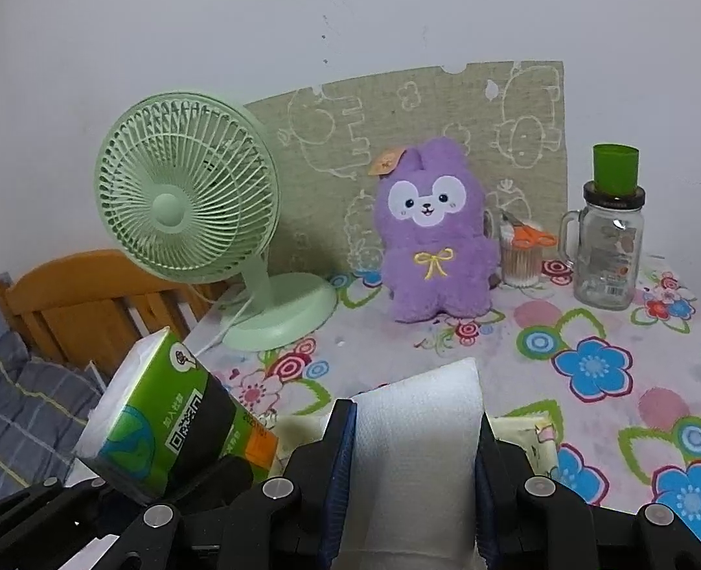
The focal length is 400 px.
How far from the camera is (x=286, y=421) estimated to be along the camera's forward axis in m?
0.24

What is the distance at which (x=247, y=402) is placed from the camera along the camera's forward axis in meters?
0.41

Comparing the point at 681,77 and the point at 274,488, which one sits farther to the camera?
the point at 681,77

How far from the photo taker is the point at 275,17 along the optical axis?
1.463 feet

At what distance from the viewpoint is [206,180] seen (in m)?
0.35

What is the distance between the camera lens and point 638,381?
0.961 feet

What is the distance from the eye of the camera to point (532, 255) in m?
0.45

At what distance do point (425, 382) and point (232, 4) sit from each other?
576 mm

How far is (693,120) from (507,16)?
0.29m

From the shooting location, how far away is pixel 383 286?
0.55 metres

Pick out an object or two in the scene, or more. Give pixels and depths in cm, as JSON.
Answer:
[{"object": "flowered table", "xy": [669, 404], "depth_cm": 25.7}, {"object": "green fan", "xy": [190, 209], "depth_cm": 36.1}, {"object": "white folded towel", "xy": [416, 450], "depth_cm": 9.0}, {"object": "jar", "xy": [608, 249], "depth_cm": 36.1}, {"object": "purple plush", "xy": [436, 236], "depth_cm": 43.0}]

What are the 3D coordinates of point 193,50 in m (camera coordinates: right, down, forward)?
(-0.245, -0.348, 0.489)

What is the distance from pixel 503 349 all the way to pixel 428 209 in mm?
175

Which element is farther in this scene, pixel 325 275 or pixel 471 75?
pixel 325 275

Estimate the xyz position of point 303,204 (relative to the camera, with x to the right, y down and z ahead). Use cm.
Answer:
(-7.1, -11.8, 58.1)

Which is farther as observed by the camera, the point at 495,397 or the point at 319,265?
the point at 319,265

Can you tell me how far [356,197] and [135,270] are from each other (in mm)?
445

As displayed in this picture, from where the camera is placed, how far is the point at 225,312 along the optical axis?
22.58 inches
